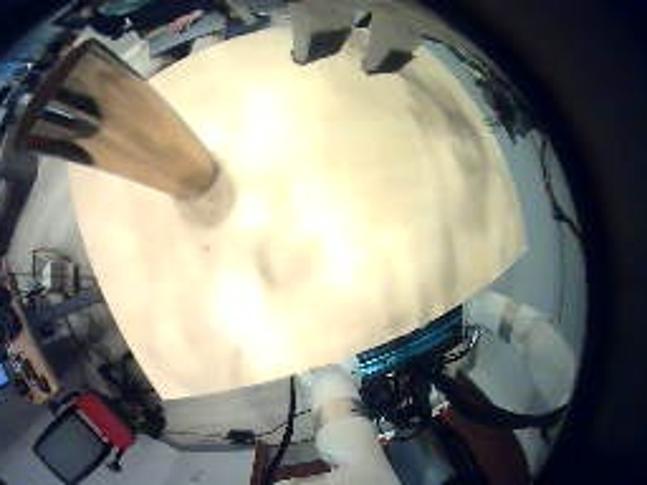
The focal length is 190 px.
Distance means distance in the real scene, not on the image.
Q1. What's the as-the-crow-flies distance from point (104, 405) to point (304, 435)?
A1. 154.7 centimeters

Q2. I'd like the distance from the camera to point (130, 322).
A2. 22.5 centimeters

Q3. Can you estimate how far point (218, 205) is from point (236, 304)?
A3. 17.6 centimeters

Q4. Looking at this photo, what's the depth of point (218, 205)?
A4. 28.8 centimeters

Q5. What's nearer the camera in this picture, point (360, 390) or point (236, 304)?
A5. point (236, 304)

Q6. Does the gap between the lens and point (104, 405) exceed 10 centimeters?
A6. yes

